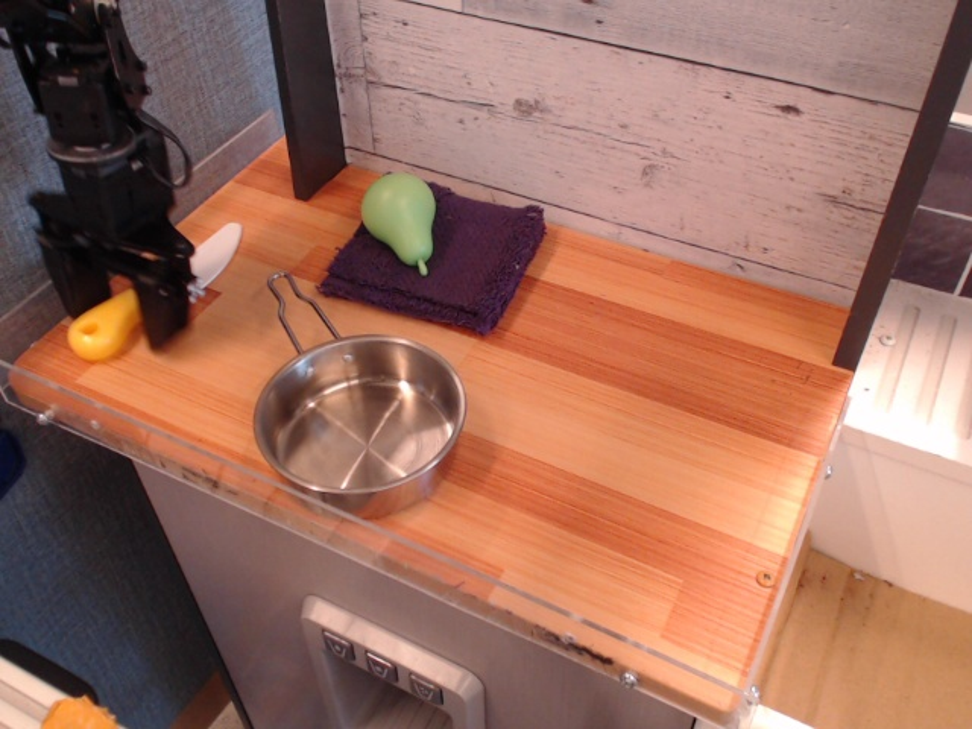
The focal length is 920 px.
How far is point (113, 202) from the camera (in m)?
0.447
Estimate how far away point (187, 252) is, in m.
0.452
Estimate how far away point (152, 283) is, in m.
0.457
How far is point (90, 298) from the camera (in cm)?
51.2
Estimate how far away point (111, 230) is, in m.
0.454
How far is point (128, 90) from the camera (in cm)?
42.3
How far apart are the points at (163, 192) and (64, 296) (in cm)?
8.4
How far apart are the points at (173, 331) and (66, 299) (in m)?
0.062
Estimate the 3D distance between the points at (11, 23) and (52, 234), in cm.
11.9
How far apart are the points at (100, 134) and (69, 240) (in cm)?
8.1
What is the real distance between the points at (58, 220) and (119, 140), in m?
0.075
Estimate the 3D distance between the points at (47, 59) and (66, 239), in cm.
9.4
